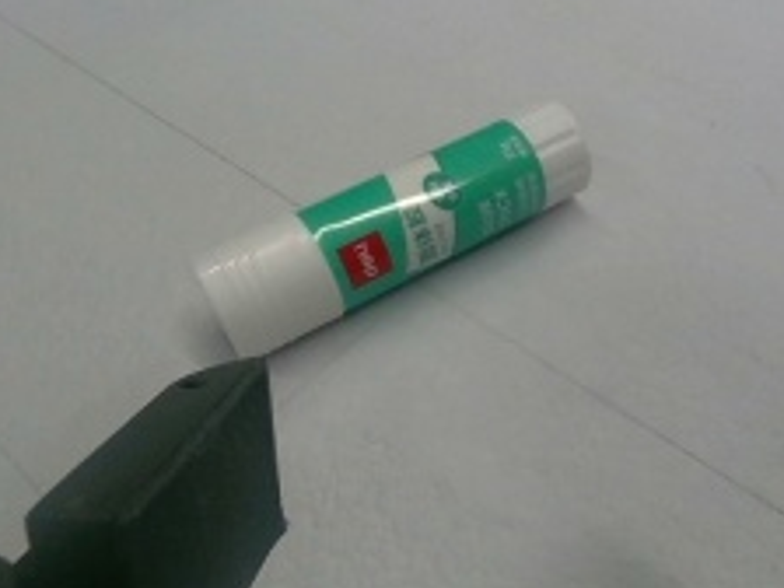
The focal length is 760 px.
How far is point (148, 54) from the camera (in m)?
0.26
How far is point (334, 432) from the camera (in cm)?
16.6
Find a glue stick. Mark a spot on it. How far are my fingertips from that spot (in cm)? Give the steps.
Where the fingertips would meet: at (559, 400), depth ≈ 11.2 cm
Glue stick: at (397, 229), depth ≈ 17.2 cm
Forward = object depth - fingertip depth = 17.2 - 11.2 = 6.0 cm
Right of the fingertips ≈ -3.2 cm
Down from the fingertips ≈ -3.5 cm
Distance = √(forward² + right² + down²) = √(6.0² + (-3.2)² + (-3.5)²) = 7.6 cm
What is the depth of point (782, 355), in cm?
17.2
